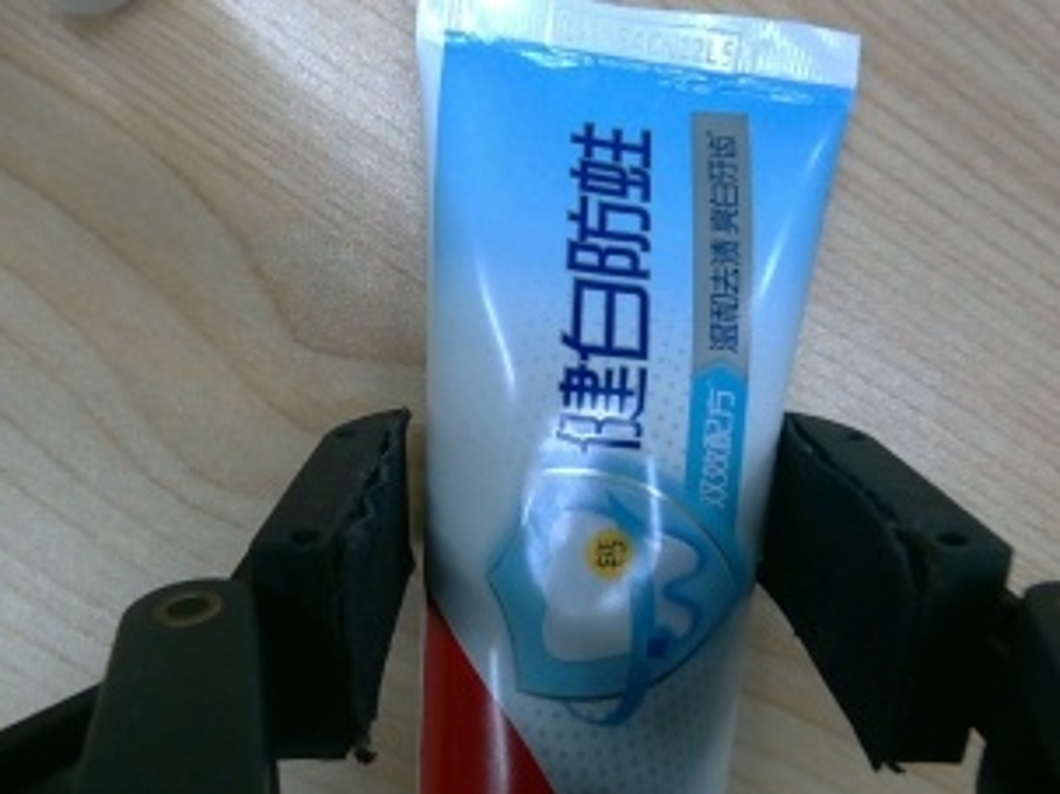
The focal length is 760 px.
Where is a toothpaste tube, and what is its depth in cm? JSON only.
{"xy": [634, 127], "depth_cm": 7.9}
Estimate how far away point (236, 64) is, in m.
0.104
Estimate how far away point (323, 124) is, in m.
0.106
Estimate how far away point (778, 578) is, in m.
0.090
